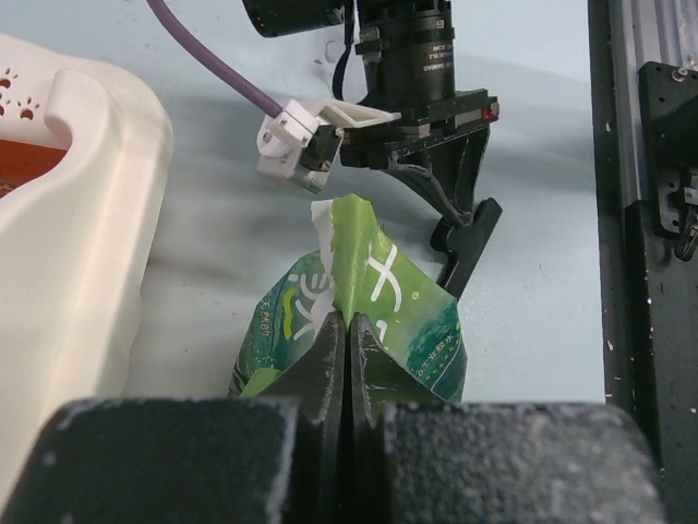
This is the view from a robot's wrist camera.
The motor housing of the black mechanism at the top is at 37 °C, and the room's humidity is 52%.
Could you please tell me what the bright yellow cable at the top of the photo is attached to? The cable is purple, not yellow; it runs to a white connector piece.
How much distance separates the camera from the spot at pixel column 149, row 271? 32.5 centimetres
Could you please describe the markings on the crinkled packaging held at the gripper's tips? It has large white characters printed on it, along with some smaller lettering.
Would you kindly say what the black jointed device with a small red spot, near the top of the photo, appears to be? Another robot arm or gripper
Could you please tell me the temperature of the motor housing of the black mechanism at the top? 37 °C
